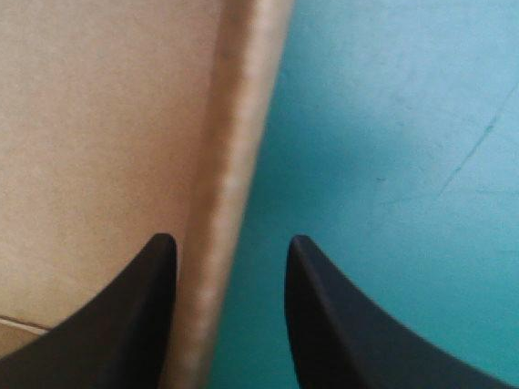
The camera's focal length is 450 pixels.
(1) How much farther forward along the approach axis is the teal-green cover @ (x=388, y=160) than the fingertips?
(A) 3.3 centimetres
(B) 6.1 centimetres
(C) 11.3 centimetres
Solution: A
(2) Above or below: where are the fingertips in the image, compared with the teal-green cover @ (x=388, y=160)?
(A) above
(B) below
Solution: B
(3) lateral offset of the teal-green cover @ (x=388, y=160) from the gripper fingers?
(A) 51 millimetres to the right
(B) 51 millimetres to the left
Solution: A
